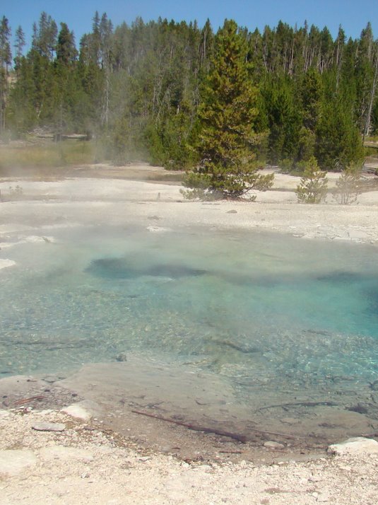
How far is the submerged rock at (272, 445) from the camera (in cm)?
368.4
